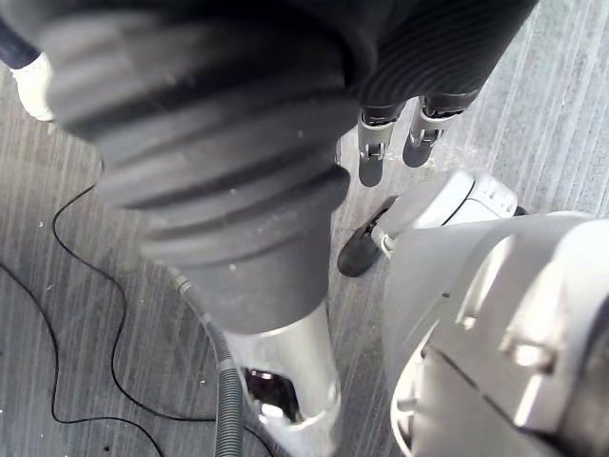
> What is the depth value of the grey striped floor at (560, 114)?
52.4cm.
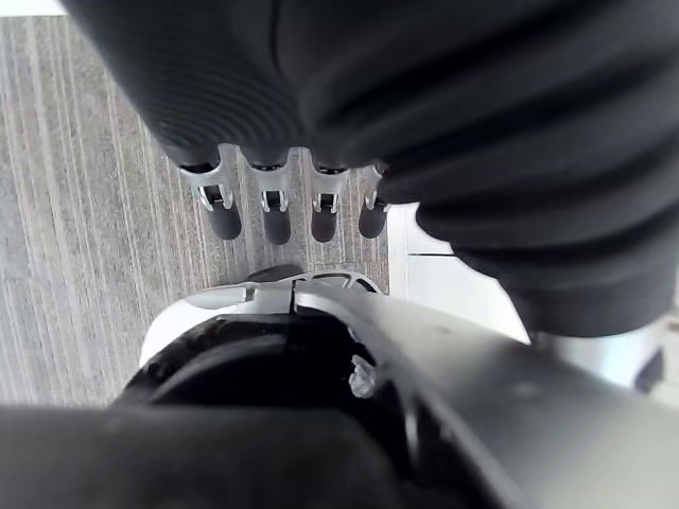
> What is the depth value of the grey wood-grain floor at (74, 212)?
51.4cm.
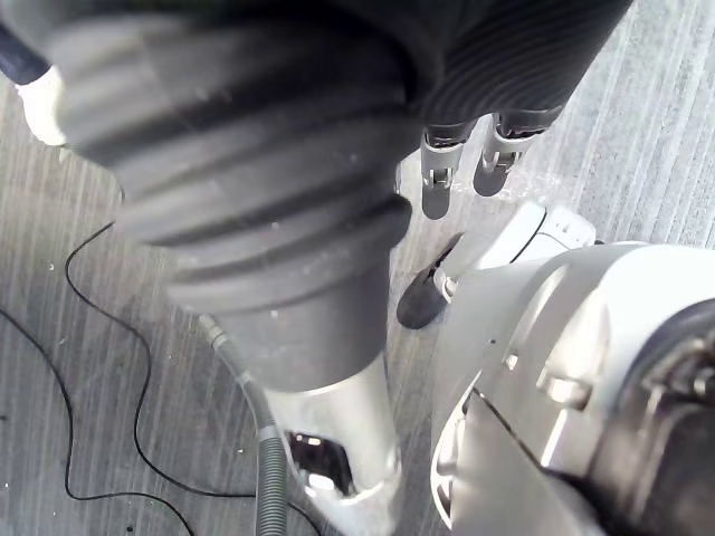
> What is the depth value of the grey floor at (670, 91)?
51.0cm.
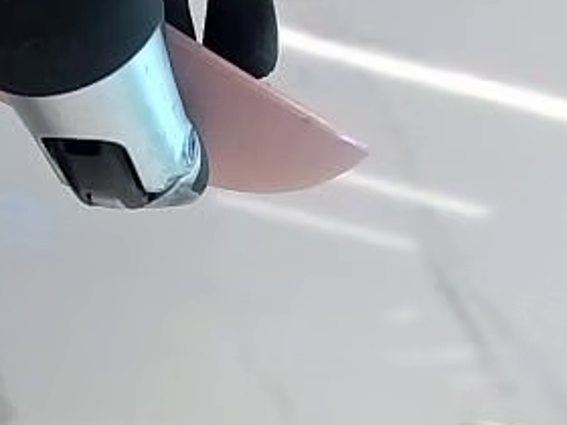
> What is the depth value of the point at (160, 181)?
10.3cm.
